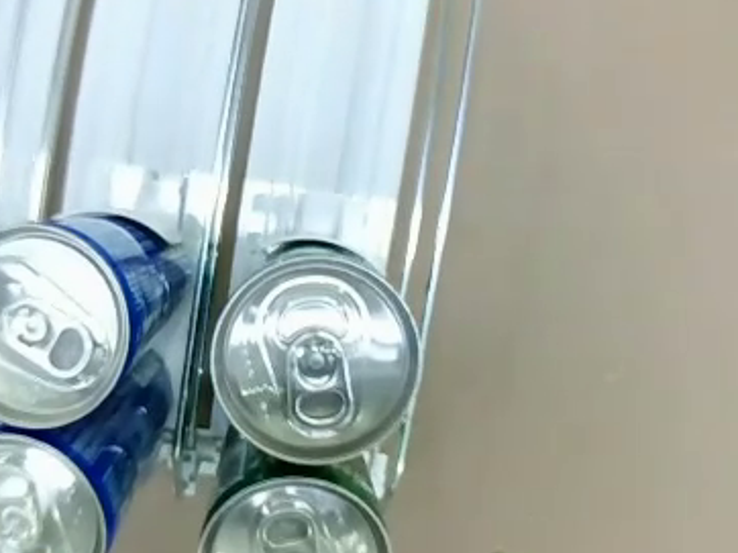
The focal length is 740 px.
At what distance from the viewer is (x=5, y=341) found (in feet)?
0.555

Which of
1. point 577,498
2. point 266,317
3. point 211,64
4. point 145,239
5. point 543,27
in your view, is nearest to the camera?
point 266,317

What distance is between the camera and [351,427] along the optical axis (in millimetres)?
181

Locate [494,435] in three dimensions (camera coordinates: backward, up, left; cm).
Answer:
(-33.5, -7.2, -5.9)

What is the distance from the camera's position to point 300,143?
12.08 inches

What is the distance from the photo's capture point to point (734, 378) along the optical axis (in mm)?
349

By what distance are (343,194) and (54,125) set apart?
127 mm

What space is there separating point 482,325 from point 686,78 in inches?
6.18

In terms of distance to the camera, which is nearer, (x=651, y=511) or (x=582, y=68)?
(x=582, y=68)

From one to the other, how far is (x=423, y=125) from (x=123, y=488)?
0.196 metres

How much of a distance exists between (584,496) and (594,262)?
0.114m

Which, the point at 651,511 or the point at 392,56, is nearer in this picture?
the point at 392,56

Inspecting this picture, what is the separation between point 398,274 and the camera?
0.321m

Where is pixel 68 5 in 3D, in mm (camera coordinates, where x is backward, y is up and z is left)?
(-289, 120, 126)

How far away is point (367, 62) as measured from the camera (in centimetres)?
30.8

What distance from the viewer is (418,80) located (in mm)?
314

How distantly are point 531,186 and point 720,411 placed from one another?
6.05 inches

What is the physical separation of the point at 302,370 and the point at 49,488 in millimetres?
73

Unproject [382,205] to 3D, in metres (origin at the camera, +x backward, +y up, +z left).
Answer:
(-0.314, 0.030, -0.006)

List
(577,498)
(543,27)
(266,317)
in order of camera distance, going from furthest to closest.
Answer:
(577,498)
(543,27)
(266,317)

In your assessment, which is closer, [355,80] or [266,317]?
[266,317]

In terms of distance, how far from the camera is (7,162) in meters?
0.291

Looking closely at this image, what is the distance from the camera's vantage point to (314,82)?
306 mm
